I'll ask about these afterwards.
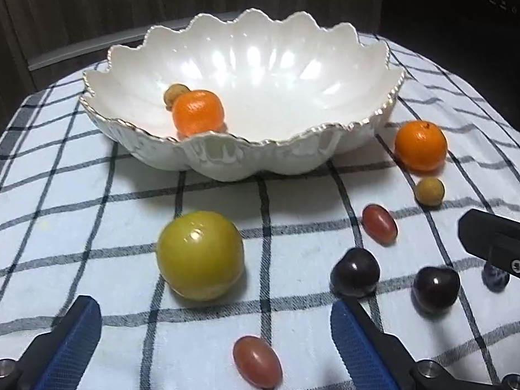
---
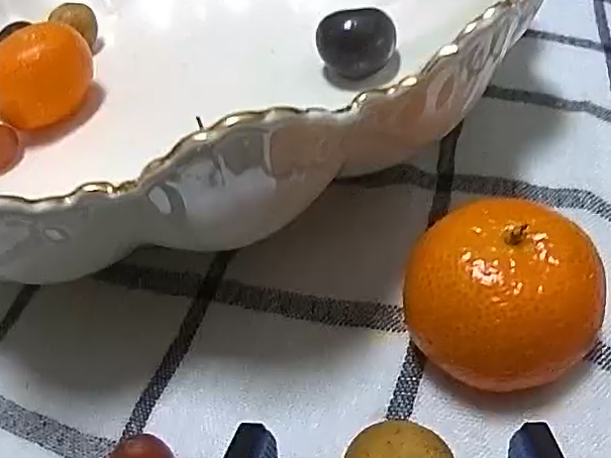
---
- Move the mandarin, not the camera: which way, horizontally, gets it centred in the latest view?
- Left.
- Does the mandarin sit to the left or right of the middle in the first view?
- Right.
